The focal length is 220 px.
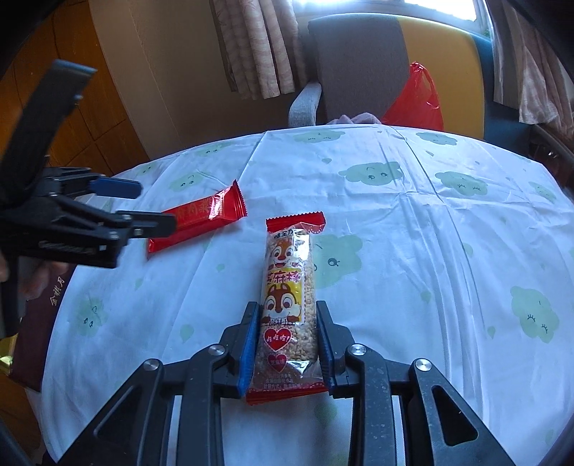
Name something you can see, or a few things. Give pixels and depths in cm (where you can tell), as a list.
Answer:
- dark box (33, 322)
- squirrel-printed snack bar (289, 301): 10.4 cm
- bench (365, 66)

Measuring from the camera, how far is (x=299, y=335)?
0.094 meters

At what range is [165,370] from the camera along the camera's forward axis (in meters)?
0.064

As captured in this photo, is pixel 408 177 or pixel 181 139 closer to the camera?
pixel 408 177

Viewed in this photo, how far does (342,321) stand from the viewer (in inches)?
4.67

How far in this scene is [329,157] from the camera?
23.7cm

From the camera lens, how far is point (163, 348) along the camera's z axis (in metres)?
0.124

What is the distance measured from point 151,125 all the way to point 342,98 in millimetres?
1410

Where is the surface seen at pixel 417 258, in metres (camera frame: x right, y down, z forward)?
(0.090, 0.006, 0.132)

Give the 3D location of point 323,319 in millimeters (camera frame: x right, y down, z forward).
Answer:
(17, 32, 97)

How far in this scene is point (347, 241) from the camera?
0.509 ft

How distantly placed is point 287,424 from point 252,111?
136.9 cm

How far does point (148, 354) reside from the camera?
0.122 metres

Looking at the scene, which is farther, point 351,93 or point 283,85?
point 283,85

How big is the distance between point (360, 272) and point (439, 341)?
68mm

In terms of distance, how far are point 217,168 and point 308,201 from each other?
15.8cm

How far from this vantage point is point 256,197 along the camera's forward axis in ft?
0.692

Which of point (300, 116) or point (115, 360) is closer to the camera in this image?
point (115, 360)
